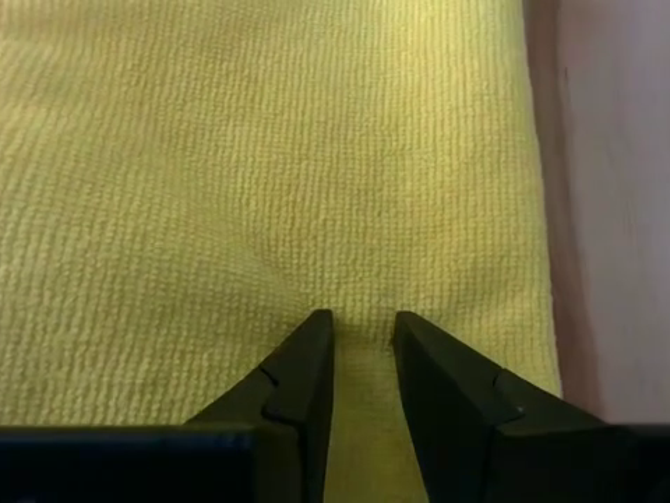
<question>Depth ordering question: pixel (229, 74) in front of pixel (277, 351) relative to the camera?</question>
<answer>No.</answer>
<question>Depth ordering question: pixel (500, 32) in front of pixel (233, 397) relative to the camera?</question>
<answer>No.</answer>
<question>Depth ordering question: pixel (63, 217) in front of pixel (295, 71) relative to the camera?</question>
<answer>Yes.</answer>
